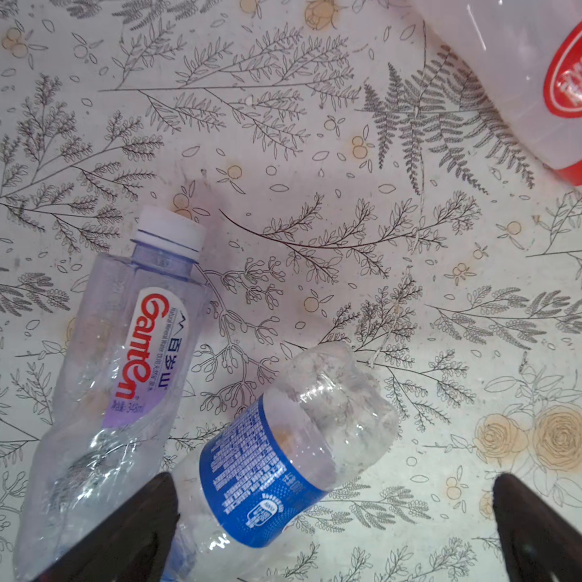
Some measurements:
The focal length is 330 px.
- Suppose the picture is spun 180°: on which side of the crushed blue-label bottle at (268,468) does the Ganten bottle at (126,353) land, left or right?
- Right.
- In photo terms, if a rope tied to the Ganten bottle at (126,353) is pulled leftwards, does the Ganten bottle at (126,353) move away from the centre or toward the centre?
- Away from the centre.
